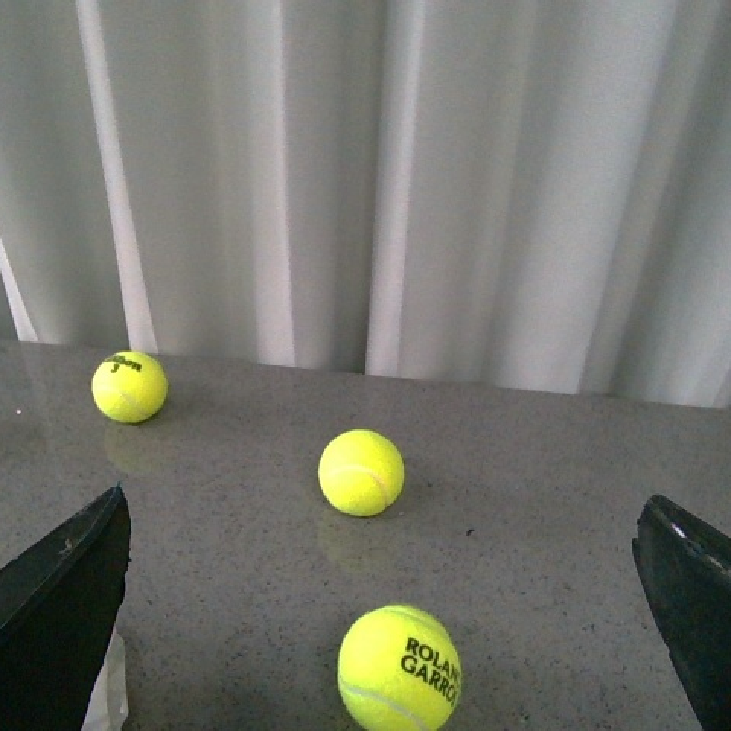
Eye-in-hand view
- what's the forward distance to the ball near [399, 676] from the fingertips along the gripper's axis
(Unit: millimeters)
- Moving straight along its axis, the tool tip reaches the level of the ball near [399, 676] after 108 mm.
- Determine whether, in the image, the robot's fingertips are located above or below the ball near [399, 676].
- The robot's fingertips appear above the ball near [399, 676] in the image.
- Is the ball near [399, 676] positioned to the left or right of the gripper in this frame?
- With respect to the fingers, the ball near [399, 676] is located on the right.
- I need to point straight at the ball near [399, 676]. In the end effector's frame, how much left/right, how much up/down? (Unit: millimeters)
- To center the ball near [399, 676] on the tool axis, the gripper moves 30 mm right and 211 mm down.
